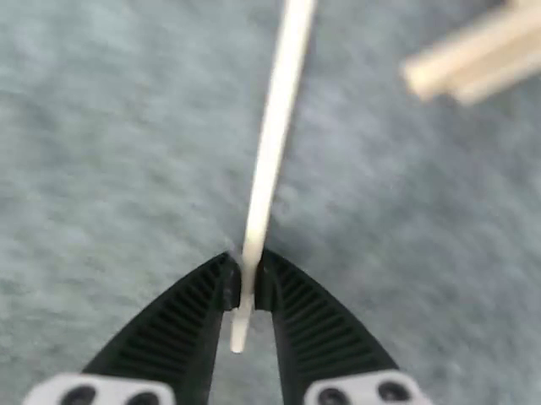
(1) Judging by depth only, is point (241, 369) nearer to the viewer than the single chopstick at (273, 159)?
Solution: no
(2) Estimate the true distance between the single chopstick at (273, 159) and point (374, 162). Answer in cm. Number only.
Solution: 3.4
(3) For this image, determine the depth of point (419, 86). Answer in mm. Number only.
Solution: 114
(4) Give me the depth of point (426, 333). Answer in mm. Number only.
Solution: 151
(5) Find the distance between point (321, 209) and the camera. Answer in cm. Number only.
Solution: 12.7
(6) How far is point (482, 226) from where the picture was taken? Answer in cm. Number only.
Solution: 13.7
